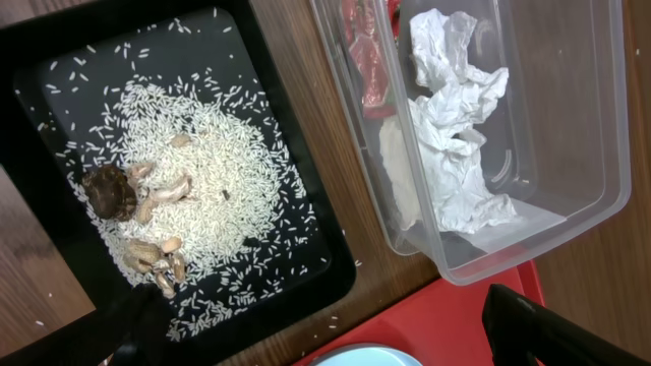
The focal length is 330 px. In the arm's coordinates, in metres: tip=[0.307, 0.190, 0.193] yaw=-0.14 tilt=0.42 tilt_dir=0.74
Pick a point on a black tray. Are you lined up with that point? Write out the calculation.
Black tray: at (53, 36)
Spot straight below the gripper: (261, 190)
Offset right in the picture ≈ -0.143 m
Offset up in the picture ≈ 0.116 m
Picture right, in the arm's axes = (cos(yaw), sin(yaw)) = (cos(-0.14), sin(-0.14)) = (0.990, -0.140)
Picture up, in the arm's axes = (-sin(yaw), cos(yaw)) = (0.140, 0.990)
Move = offset right * picture right + offset up * picture up = -0.143 * (0.990, -0.140) + 0.116 * (0.140, 0.990) = (-0.125, 0.135) m
New position = tip + move = (0.307, 0.190) + (-0.125, 0.135) = (0.182, 0.325) m
Length of the move = sqrt((-0.125)^2 + 0.135^2) = 0.184 m
Lined up (within 0.02 m)? 0.184 >= 0.02, so no
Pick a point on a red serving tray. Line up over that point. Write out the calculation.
Red serving tray: at (430, 326)
Spot straight below the gripper: (261, 190)
Offset right in the picture ≈ 0.183 m
Offset up in the picture ≈ -0.161 m
Picture right, in the arm's axes = (cos(yaw), sin(yaw)) = (cos(-0.14), sin(-0.14)) = (0.990, -0.140)
Picture up, in the arm's axes = (-sin(yaw), cos(yaw)) = (0.140, 0.990)
Move = offset right * picture right + offset up * picture up = 0.183 * (0.990, -0.140) + (-0.161) * (0.140, 0.990) = (0.159, -0.185) m
New position = tip + move = (0.307, 0.190) + (0.159, -0.185) = (0.466, 0.005) m
Length of the move = sqrt(0.159^2 + (-0.185)^2) = 0.244 m
Lined up already (within 0.02 m)? 0.244 >= 0.02, so no
